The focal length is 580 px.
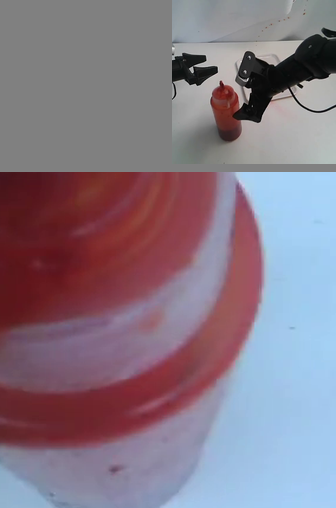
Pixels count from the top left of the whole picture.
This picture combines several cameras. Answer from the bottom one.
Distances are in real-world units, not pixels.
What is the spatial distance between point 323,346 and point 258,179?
0.091 metres

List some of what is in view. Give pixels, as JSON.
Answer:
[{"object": "bottle", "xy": [56, 289]}]

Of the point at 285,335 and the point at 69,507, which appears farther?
the point at 285,335

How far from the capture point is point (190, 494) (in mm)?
235

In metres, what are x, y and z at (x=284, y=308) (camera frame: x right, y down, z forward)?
(0.053, -0.014, 0.264)

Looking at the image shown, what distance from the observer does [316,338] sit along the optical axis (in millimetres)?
259

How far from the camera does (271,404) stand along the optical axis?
24.8 cm

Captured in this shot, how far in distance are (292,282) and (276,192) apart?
0.162 ft

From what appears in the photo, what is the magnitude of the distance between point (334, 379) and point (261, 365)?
0.032 metres

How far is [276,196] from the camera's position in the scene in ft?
0.934

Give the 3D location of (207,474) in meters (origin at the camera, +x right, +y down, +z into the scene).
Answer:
(0.016, 0.055, 0.238)

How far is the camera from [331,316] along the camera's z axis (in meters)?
0.262

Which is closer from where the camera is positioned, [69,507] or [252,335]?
[69,507]

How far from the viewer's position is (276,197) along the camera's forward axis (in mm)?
285

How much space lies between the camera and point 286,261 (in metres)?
0.272

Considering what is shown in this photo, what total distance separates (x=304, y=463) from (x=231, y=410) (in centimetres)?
3.7

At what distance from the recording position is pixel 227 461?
0.240 metres

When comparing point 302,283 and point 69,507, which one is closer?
point 69,507
